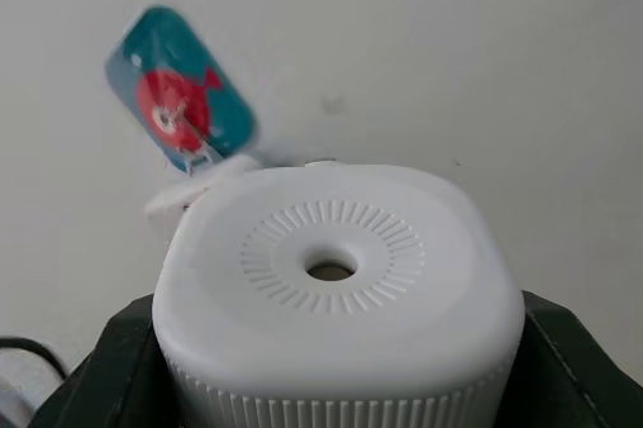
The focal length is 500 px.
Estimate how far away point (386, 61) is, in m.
0.246
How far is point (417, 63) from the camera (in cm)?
24.0
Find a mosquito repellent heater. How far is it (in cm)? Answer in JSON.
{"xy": [339, 305], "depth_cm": 7.2}
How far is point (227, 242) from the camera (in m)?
0.084
